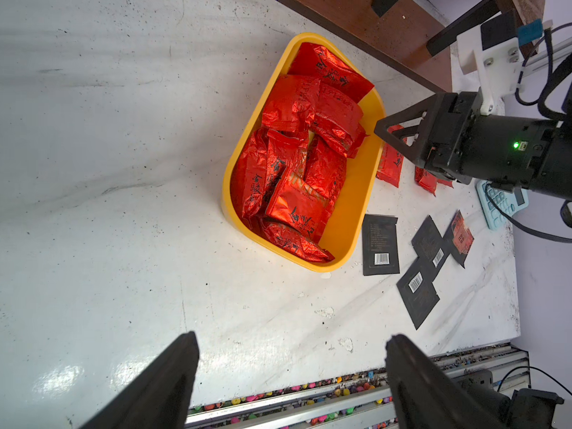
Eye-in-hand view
So how far away from us is point [391, 214] in this picture?
=> 40.9 centimetres
If you measured from the camera, would point [145, 242] or point [225, 134] be closer?
=> point [145, 242]
Is distance camera to point [552, 285] smaller than 100 centimetres?
=> yes
Compute the depth of point [294, 174] in camera coordinates.
=> 26.9 centimetres
Of point [411, 59] and point [298, 271], is the latter farther from the camera?
=> no
Please compute the straight-line distance between point [391, 214] and point [552, 285].
=> 53.0 centimetres
